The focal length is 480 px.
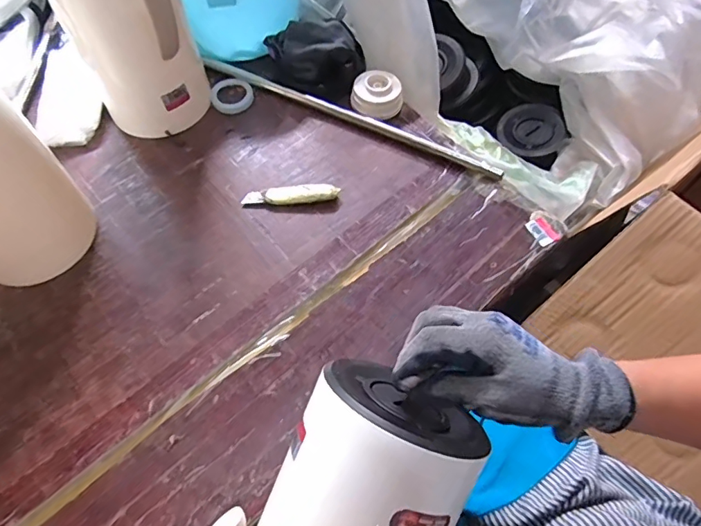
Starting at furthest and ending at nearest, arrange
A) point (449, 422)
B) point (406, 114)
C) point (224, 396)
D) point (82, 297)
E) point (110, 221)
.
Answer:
1. point (406, 114)
2. point (110, 221)
3. point (82, 297)
4. point (224, 396)
5. point (449, 422)

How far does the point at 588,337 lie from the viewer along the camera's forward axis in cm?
50.7

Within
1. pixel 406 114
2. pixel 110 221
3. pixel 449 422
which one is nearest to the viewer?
pixel 449 422

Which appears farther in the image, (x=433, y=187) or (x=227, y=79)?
(x=227, y=79)

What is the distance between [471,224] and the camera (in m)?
0.562

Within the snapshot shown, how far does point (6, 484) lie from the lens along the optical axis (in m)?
0.422

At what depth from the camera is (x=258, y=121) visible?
2.089 ft

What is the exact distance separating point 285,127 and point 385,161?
141mm

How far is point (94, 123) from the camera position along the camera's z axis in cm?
61.9

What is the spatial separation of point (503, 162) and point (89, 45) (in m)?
0.519

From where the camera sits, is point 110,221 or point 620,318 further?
point 110,221

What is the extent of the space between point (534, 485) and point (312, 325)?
0.876 feet

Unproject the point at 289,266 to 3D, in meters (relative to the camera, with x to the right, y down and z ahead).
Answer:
(-0.068, 0.003, 0.533)

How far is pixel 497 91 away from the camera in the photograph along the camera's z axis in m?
0.852

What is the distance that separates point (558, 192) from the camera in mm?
636

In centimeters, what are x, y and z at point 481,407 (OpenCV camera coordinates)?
(9.1, 10.1, 33.6)

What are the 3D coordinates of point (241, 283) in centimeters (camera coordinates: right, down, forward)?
(-11.7, 2.2, 51.9)

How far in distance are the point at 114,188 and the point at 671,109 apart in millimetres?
759

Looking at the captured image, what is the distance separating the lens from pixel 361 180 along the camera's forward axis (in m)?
0.593

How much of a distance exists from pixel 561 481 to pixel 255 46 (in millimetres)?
641

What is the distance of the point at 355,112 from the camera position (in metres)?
0.635

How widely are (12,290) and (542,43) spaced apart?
0.728 metres

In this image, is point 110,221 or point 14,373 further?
point 110,221
